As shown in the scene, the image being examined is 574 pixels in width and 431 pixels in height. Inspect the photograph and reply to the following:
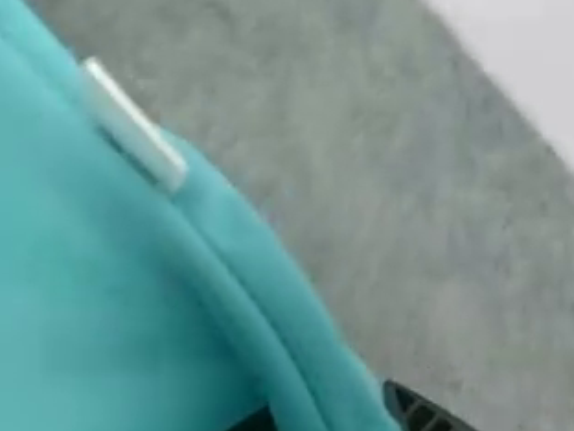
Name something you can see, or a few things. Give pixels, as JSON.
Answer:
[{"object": "small white tag", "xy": [137, 126]}]

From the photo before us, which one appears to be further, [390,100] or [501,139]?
[501,139]

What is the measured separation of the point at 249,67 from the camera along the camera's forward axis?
305mm

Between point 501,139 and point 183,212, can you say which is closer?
point 183,212

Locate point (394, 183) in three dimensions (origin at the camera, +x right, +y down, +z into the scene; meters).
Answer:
(0.043, -0.013, 0.334)

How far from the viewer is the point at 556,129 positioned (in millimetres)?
411

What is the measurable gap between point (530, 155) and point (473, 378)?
4.75 inches

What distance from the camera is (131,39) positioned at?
0.921 ft

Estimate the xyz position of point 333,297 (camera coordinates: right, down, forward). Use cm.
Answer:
(1.7, 3.0, 30.2)

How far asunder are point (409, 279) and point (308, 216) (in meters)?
0.052

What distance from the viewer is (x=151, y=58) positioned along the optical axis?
0.284m

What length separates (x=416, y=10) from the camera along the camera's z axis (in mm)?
368

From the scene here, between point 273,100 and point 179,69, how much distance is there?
37 millimetres

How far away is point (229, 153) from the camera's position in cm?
29.1

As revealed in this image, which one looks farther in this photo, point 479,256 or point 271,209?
point 479,256

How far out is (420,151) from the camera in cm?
34.7

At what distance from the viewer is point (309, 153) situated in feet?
1.023

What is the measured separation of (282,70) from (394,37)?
0.219 feet
